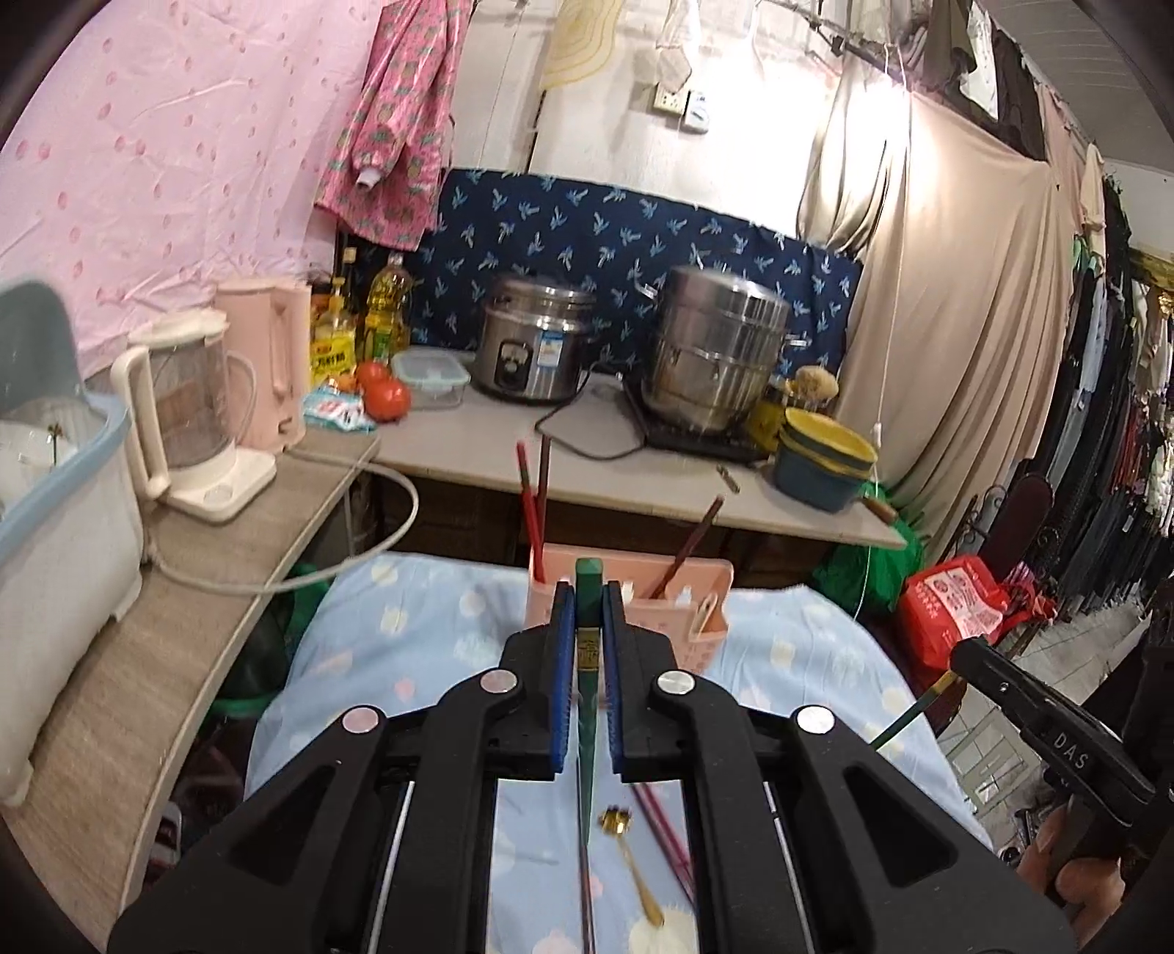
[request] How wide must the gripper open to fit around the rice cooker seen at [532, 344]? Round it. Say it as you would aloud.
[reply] twenty-one centimetres
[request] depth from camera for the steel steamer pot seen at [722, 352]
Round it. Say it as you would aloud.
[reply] eighty centimetres
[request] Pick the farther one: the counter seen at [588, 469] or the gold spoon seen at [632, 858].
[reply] the counter
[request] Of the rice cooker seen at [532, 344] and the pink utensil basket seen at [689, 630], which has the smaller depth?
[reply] the pink utensil basket
